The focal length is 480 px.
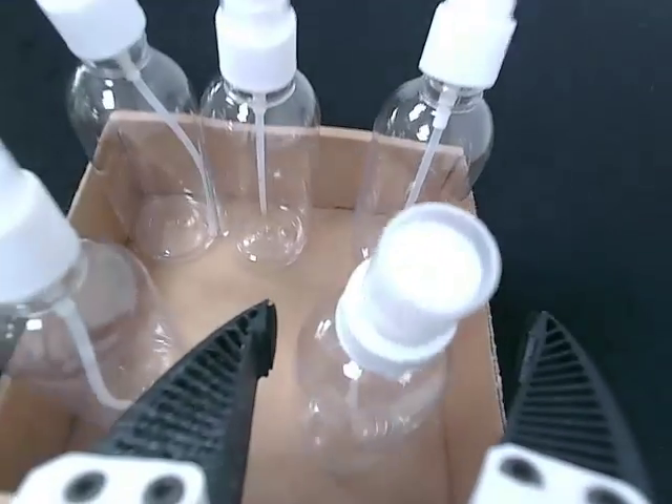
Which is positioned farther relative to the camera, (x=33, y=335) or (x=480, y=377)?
(x=480, y=377)

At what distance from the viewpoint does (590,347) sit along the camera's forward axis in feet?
0.705

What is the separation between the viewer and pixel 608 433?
8.1cm

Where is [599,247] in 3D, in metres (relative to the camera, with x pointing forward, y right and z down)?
(0.243, 0.136, 0.000)

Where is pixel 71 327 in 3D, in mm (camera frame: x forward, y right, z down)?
(108, -58, 18)

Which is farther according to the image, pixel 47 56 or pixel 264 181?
pixel 47 56

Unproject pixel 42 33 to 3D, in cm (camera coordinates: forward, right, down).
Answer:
(28.6, -17.3, -12.8)

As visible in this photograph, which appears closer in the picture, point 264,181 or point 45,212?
point 45,212

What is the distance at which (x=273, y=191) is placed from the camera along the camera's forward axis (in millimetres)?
180

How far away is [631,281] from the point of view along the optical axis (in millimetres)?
234

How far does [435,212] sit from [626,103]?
0.295m

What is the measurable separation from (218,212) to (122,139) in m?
0.062

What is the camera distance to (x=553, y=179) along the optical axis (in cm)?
26.4

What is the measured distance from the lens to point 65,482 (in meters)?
0.071

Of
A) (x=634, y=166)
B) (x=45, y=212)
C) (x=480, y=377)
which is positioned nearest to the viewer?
(x=45, y=212)

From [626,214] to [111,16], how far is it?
255 mm

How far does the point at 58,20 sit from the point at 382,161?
104mm

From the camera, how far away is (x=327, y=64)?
0.970 feet

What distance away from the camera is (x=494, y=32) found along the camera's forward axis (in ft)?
0.407

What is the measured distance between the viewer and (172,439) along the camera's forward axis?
0.085 meters

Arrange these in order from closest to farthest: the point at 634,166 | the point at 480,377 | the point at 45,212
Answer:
the point at 45,212, the point at 480,377, the point at 634,166

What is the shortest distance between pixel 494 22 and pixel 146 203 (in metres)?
0.136
